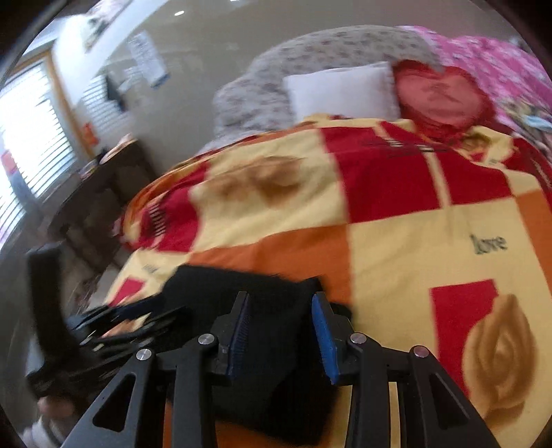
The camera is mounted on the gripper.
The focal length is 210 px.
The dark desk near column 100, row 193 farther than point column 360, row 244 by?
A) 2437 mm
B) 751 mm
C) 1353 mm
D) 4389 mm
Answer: C)
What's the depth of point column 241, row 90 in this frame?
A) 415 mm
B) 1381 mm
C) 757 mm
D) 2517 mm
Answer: C)
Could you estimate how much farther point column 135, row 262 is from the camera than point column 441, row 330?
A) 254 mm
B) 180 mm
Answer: A)
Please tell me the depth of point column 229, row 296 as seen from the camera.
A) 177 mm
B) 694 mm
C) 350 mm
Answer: A)
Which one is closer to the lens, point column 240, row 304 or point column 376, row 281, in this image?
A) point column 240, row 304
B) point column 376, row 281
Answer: A)
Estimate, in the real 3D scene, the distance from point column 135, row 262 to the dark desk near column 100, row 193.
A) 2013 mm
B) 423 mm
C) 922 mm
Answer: A)
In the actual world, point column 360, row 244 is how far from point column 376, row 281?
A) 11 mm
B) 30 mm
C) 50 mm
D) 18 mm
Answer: C)
